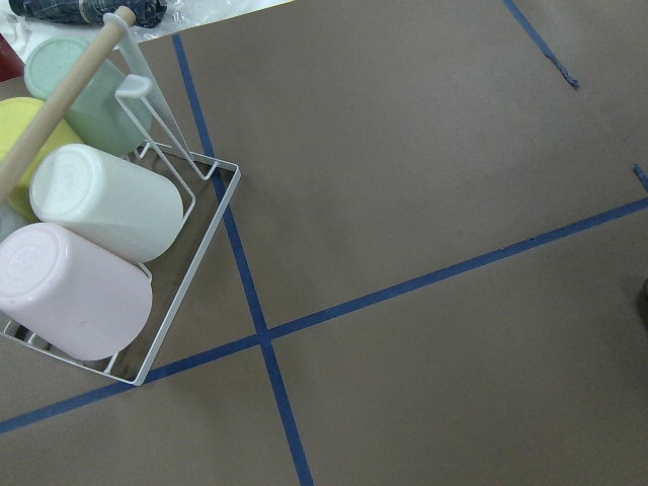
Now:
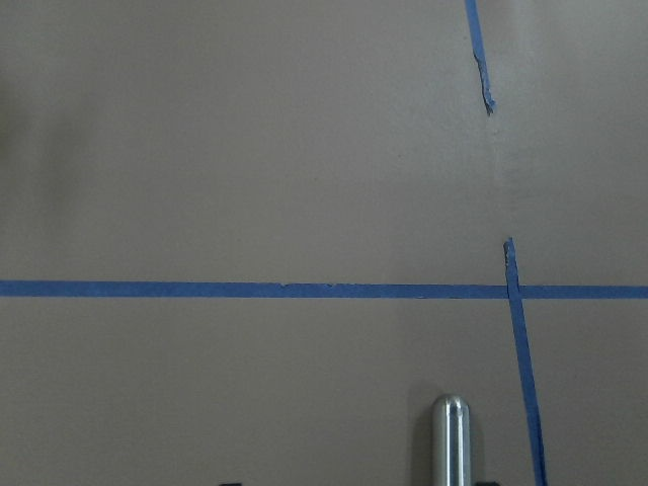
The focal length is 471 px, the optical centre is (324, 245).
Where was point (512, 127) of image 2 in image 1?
[597, 91]
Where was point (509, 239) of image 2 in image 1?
[635, 165]
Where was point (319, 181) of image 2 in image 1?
[489, 176]
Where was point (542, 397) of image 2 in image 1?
out of view
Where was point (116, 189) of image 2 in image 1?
[369, 230]
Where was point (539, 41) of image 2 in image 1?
[584, 27]
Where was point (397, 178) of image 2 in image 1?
[539, 155]
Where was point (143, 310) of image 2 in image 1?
[425, 295]
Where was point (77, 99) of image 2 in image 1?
[316, 185]
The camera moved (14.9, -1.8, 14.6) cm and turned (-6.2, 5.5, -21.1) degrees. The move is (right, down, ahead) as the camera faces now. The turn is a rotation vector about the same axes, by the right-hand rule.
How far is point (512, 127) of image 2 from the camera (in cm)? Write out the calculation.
Match in image 1: (597, 91)
Lens distortion: small
With the camera's turn undone = (597, 91) rotated by (6.2, -5.5, 21.1) degrees = (592, 144)
Parallax in x = 592 − 512 = 80 px
Pixels from centre = 592 − 324 = 268 px
Depth = (focal length × move right − pixels from centre × move ahead) ÷ parallax = (471 × 14.9 − 268 × 14.6) ÷ 80 = (7017.9 − 3912.8) ÷ 80 = 3105.1 ÷ 80 = 38.8 cm
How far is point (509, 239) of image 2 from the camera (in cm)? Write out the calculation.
Match in image 1: (635, 165)
Lens distortion: small
With the camera's turn undone = (635, 165) rotated by (6.2, -5.5, 21.1) degrees = (594, 224)
Parallax in x = 594 − 509 = 85 px
Pixels from centre = 594 − 324 = 270 px
Depth = (focal length × move right − pixels from centre × move ahead) ÷ parallax = (471 × 14.9 − 270 × 14.6) ÷ 85 = (7017.9 − 3942) ÷ 85 = 3075.9 ÷ 85 = 36.2 cm
